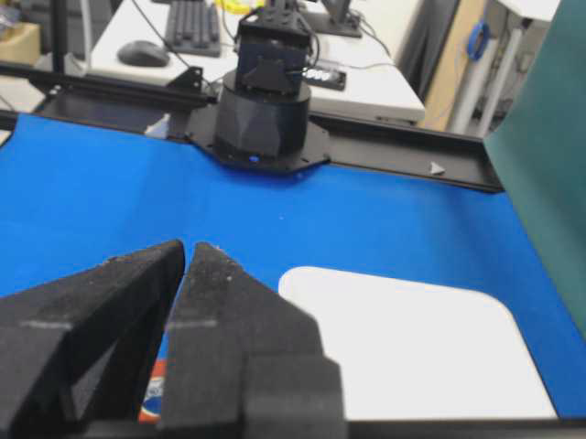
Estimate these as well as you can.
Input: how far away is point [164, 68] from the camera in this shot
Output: 108 centimeters
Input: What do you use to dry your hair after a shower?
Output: A towel or a hair dryer
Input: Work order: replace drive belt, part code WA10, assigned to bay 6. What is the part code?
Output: WA10
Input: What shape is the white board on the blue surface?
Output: It looks like a rectangle with rounded corners.
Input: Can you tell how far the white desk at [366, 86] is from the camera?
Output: 120 centimeters
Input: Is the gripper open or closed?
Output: The gripper looks closed or nearly closed, with its dark fingers close together.
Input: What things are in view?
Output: A blue surface, a white board, a black robot base, a computer mouse, dark keyboards, a white desk and dark gripper fingers are in view.
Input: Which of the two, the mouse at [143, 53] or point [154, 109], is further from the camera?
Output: the mouse at [143, 53]
